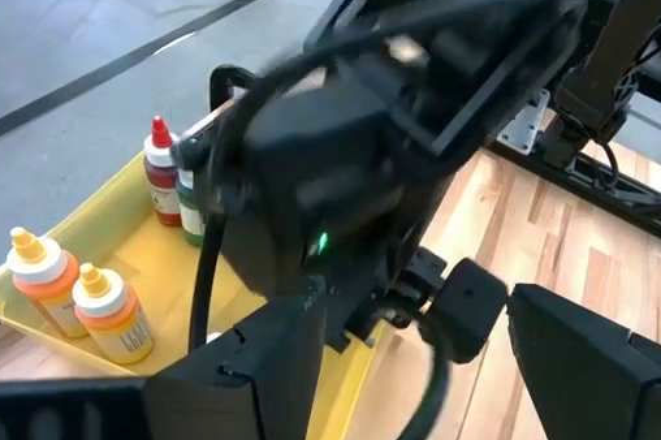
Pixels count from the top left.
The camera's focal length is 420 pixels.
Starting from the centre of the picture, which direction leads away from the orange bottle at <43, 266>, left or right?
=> right
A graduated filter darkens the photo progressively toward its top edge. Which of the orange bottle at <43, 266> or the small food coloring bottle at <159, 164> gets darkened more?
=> the small food coloring bottle
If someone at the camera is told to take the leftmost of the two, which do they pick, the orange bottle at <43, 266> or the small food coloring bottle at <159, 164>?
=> the orange bottle
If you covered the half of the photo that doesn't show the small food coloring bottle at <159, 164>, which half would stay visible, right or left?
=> left
